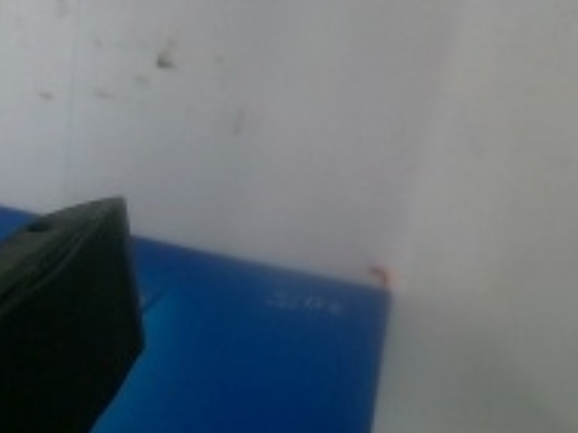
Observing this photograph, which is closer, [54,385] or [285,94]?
[54,385]

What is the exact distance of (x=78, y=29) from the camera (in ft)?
1.00

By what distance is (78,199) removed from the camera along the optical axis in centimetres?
33.3

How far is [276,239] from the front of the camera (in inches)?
12.59

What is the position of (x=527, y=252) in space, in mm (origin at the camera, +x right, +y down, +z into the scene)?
(109, 17, 297)

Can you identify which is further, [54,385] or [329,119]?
[329,119]

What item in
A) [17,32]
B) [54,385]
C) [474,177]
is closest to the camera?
[54,385]

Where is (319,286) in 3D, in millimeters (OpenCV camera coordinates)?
(15, 31, 310)

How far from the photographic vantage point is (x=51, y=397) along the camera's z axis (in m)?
0.08

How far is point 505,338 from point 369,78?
0.14 meters

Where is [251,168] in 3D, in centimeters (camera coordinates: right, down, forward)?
(-1.6, -2.2, 31.1)

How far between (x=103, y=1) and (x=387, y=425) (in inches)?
9.46

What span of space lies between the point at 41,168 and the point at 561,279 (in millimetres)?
246

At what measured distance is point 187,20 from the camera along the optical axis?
294mm

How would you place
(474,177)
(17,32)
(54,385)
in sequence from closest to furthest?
1. (54,385)
2. (474,177)
3. (17,32)

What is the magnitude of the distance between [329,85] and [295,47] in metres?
0.02

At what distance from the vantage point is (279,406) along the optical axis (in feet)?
0.75

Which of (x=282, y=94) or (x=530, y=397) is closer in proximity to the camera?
(x=282, y=94)

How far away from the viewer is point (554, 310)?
0.30m

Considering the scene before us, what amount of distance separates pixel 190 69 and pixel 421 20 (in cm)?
10.3

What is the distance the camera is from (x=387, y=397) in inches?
13.25

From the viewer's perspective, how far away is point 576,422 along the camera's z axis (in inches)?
12.63

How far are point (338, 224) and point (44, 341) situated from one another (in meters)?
0.24
